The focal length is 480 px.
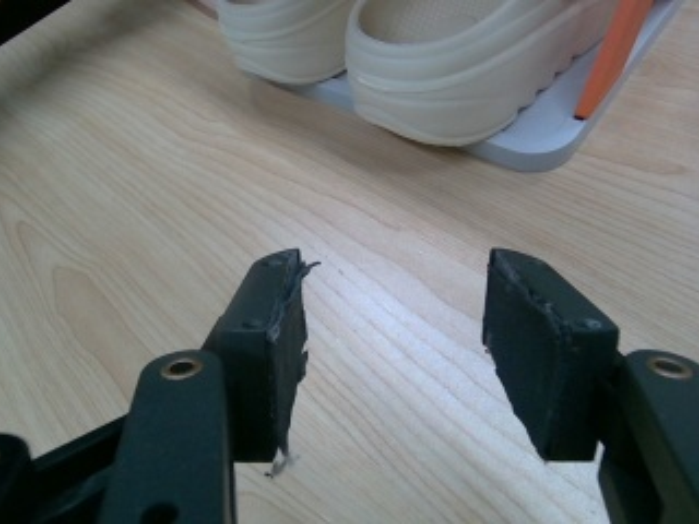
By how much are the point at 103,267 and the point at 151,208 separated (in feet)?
0.140

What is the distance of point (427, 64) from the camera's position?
195mm

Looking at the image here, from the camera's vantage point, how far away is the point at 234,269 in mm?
237

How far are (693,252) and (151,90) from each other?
1.143ft

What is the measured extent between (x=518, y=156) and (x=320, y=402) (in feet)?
0.470

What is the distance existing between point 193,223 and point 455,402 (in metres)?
0.169

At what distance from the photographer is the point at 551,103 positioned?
0.761 ft

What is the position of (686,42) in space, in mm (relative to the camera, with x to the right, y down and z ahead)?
(180, -117, 248)

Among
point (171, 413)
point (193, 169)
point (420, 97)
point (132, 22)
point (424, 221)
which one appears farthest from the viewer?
point (132, 22)

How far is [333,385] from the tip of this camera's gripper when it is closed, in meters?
0.092

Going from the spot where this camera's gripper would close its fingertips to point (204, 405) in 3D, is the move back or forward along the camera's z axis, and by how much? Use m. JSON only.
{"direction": "back", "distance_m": 0.050}

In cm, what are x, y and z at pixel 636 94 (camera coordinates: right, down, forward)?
(14.6, -8.5, 23.7)

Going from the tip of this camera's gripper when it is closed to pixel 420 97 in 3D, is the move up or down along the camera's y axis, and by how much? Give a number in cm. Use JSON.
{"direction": "up", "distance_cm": 7.7}

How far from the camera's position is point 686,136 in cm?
21.6

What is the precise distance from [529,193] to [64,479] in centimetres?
20.8

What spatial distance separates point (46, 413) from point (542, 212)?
24.3 centimetres

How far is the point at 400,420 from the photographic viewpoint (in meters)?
0.178

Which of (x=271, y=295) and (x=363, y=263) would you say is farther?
(x=363, y=263)

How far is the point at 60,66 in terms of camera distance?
1.335 feet

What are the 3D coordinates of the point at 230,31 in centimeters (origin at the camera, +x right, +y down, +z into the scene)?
(-6.7, -13.0, 26.7)

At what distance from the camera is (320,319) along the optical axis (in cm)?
20.9

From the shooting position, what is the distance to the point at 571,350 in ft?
0.232

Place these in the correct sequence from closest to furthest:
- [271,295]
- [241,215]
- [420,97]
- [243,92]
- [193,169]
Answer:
[271,295] → [420,97] → [241,215] → [193,169] → [243,92]

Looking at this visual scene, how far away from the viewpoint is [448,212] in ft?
0.737

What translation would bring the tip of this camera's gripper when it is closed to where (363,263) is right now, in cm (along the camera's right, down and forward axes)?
(-0.4, -0.6, 10.8)

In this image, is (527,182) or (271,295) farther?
(527,182)

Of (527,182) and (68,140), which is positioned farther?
(68,140)
